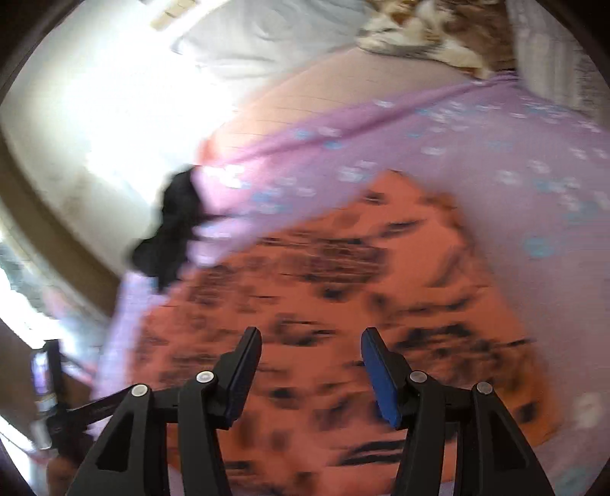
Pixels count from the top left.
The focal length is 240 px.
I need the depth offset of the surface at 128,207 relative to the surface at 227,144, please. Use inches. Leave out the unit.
13.5

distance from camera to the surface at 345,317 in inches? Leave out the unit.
6.6

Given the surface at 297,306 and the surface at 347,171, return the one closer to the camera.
surface at 297,306

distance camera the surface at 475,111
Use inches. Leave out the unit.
10.5

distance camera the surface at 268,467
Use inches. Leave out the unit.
4.4

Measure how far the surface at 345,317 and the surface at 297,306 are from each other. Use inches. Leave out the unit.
1.8

